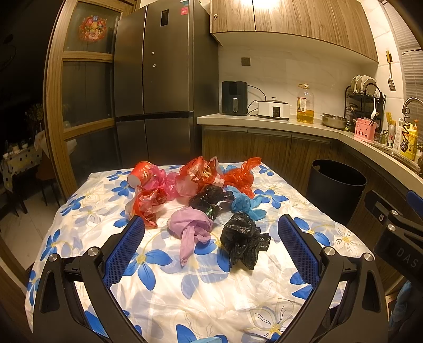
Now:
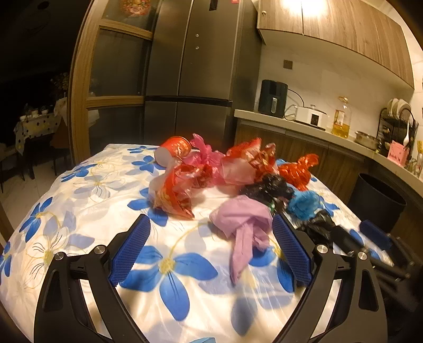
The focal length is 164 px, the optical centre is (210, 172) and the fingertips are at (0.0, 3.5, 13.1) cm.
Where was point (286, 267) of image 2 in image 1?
[225, 253]
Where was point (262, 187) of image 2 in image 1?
[202, 197]
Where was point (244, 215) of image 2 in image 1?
[186, 221]
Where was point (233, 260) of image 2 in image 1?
[180, 251]
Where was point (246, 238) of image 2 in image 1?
[189, 236]
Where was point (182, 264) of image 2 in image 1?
[150, 257]
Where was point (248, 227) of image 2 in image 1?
[191, 228]
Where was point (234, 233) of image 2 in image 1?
[181, 234]
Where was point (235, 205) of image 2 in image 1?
[180, 215]
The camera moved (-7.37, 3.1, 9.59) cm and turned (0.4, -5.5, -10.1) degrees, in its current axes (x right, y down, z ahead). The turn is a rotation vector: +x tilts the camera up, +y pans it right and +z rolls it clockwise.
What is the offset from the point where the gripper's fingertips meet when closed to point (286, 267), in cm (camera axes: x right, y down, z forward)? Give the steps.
Match in image 1: (225, 253)
Lens distortion: too large to triangulate
Depth ≈ 16.6 cm
Right of the camera ≈ 9.6 cm
Down from the camera ≈ 12.0 cm
From the fingertips = (right, down, depth) - fingertips = (9.6, 12.0, 16.6) - (0.0, 3.5, 13.1) = (9.6, 8.5, 3.5) cm
Between the fingers? no
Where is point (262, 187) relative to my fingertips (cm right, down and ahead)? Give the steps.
Match in image 1: (202, 197)
Lens distortion: small
Without the rotation = (202, 197) rotated by (-0.4, 5.5, 10.1) degrees = (213, 198)
Disparity in x = 213 - 262 = -49 px
Pixels from centre = 213 - 210 = 3 px
Depth = (focal length * move right - pixels from centre * move ahead) / disparity = (164 * (-7.37) - 3 * 9.59) / (-49) = (-1208.68 - 28.77) / (-49) = -1237.45 / (-49) = 25.3 cm
Right of the camera ≈ 8.4 cm
Down from the camera ≈ 2.3 cm
From the fingertips = (right, down, depth) - fingertips = (8.4, 2.3, 25.3) - (0.0, 3.5, 13.1) = (8.4, -1.2, 12.2) cm
Between the fingers? no
